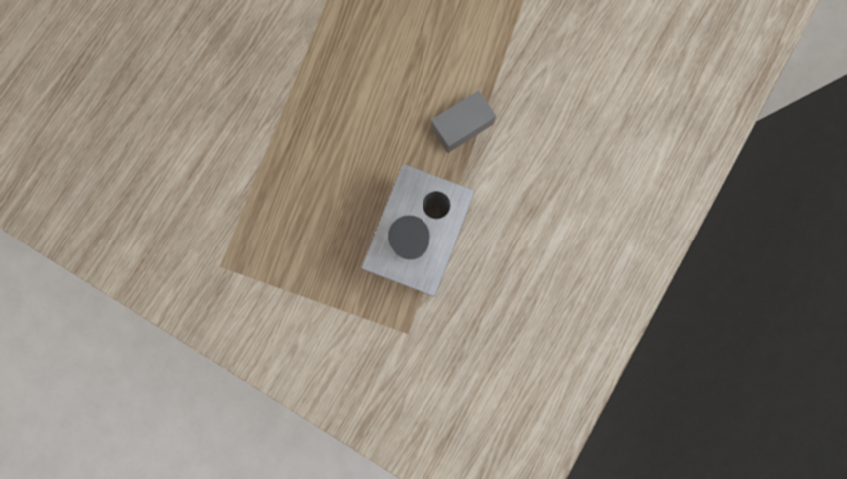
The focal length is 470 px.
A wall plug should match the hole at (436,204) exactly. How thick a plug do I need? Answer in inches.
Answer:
approx. 1.1in
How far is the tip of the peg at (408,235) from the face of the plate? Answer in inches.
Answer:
approx. 1.3in
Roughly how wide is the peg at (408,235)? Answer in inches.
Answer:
approx. 1.5in
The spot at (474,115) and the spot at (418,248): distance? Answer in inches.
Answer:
approx. 7.3in
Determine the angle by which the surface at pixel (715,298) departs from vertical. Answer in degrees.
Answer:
approx. 0 deg
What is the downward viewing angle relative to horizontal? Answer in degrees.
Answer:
approx. 83 deg
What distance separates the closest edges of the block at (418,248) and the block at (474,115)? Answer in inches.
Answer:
approx. 1.9in
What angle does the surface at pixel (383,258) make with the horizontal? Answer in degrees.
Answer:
approx. 0 deg
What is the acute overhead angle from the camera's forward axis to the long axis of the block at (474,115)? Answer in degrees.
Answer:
approx. 58 deg
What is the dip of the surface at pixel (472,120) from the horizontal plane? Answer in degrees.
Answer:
approx. 0 deg
